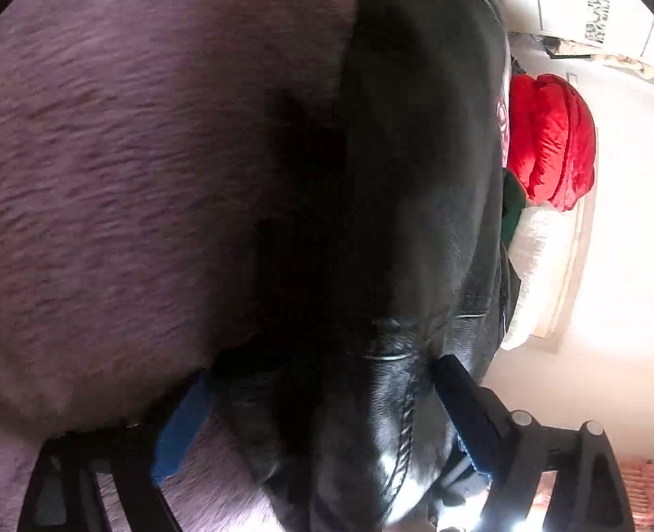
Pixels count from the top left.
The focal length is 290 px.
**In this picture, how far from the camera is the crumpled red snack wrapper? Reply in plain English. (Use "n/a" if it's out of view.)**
n/a

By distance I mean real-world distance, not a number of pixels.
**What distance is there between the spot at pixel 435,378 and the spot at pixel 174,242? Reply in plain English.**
Approximately 0.098 m.

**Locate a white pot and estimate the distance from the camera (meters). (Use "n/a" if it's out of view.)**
n/a

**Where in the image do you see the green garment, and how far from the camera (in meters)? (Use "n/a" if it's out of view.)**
512,209, 0.392 m

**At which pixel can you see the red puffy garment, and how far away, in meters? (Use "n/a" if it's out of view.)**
550,138, 0.680 m

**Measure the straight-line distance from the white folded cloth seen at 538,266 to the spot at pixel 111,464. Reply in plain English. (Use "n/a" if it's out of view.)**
About 0.525 m.

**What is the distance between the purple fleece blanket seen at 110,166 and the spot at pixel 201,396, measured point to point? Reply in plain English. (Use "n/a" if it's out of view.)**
Around 0.072 m, point to point.

